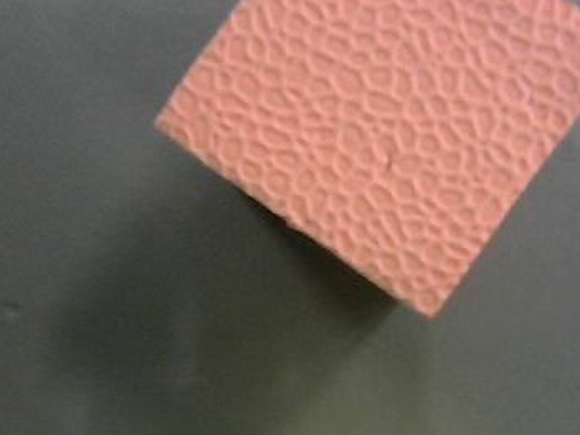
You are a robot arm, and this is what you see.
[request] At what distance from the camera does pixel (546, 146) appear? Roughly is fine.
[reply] 13 centimetres
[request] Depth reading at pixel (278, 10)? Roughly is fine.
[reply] 14 centimetres
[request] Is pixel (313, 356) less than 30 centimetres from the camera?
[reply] Yes
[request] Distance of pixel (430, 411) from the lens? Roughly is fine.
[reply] 19 centimetres
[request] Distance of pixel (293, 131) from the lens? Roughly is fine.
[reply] 14 centimetres
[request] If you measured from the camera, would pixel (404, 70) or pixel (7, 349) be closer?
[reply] Pixel (404, 70)
